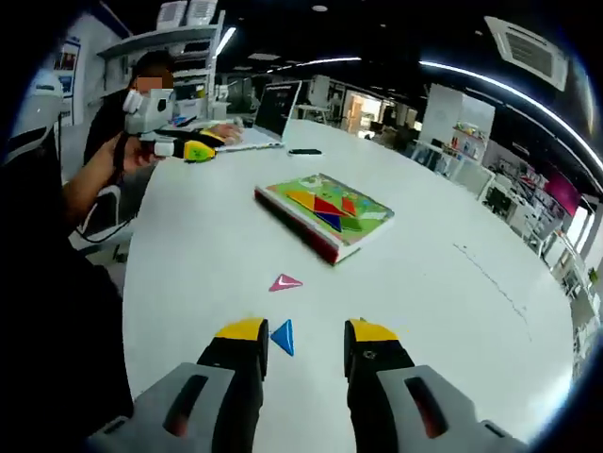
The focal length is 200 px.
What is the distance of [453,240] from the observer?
0.367 metres

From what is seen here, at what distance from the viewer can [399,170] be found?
72.1cm

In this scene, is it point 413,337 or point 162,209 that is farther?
point 162,209

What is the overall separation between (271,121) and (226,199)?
21.85 inches

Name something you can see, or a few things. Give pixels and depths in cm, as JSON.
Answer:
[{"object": "pattern book", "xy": [325, 213], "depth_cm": 32.4}, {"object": "blue triangle", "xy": [282, 336], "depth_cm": 17.5}, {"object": "pink triangle", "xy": [285, 282], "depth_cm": 23.2}]

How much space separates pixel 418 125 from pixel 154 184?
5.731 metres

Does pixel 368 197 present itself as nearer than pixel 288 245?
No

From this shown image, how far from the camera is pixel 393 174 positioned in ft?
2.154

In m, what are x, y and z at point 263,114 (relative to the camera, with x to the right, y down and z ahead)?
(-0.199, -0.538, 0.818)

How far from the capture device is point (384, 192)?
49.7 cm

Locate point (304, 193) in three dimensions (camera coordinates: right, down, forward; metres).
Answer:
(-0.001, -0.066, 0.374)

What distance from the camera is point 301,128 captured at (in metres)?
1.137

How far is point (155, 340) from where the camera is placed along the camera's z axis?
0.444ft

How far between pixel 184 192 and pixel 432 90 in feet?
19.004

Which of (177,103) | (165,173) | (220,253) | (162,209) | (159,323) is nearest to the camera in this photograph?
(159,323)

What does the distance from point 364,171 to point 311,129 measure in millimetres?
725

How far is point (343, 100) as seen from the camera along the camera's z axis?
15.363ft

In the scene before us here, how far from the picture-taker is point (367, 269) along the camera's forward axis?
0.883 ft
